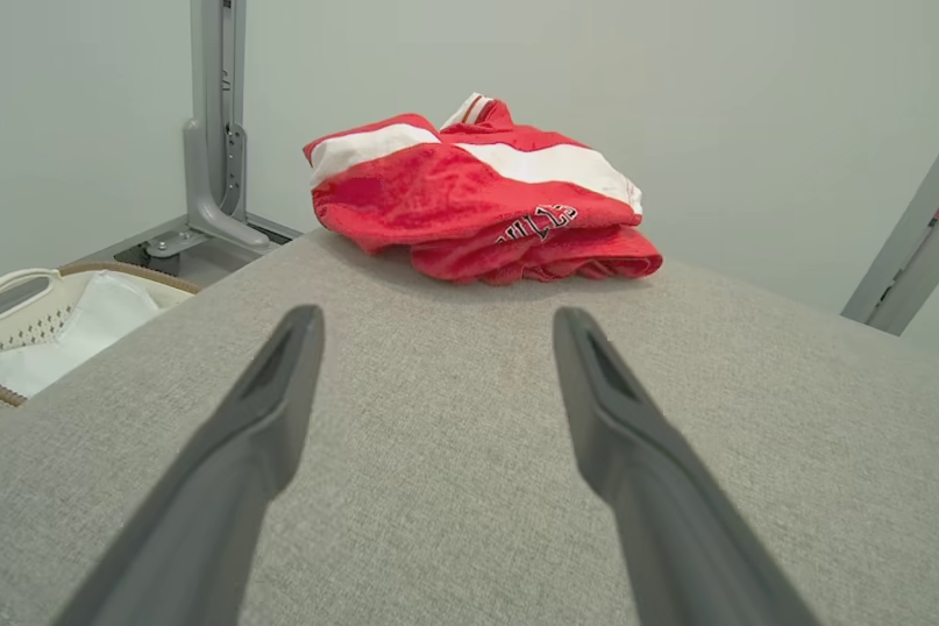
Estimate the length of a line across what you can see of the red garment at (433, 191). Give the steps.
True span ≈ 23.8 cm
Edges: (313, 197), (631, 183)
Apparent span = √((631 − 313)² + (197 − 183)²) = 318 px
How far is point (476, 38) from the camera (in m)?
0.776
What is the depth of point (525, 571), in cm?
22.3
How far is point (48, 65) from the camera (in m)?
0.682
